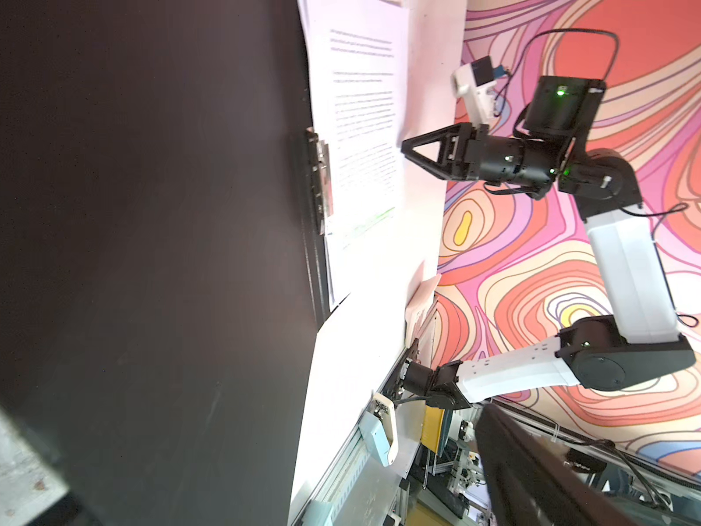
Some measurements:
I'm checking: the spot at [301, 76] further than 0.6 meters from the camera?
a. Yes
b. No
b. No
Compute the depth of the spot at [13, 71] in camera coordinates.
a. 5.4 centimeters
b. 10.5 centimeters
b. 10.5 centimeters
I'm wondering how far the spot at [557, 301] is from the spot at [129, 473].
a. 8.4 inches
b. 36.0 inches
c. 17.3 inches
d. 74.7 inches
b. 36.0 inches
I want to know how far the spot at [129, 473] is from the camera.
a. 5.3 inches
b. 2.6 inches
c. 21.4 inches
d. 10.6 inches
b. 2.6 inches
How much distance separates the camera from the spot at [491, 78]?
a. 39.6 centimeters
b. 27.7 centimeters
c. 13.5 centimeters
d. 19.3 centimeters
a. 39.6 centimeters
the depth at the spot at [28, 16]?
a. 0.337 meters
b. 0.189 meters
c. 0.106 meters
c. 0.106 meters
